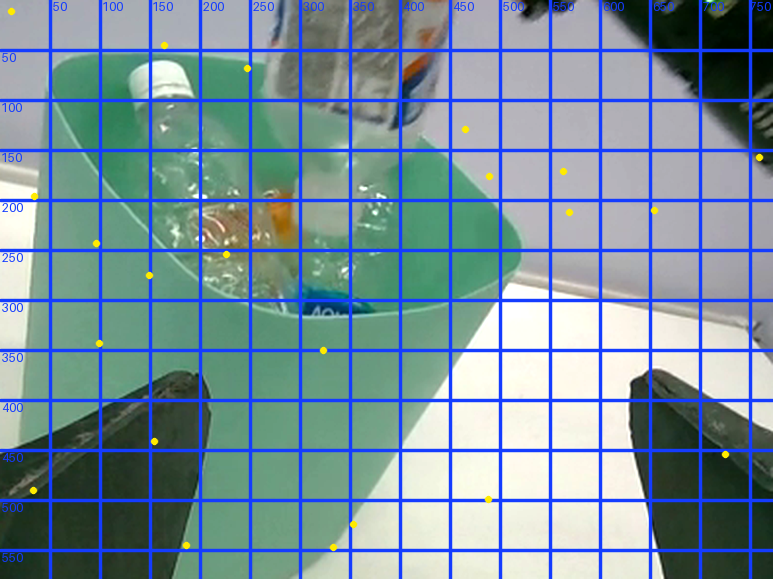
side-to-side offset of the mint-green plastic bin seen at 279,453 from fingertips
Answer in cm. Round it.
Left: 7 centimeters.

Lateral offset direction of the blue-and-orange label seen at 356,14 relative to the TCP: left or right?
Left.

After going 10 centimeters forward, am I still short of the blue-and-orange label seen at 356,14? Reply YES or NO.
YES.

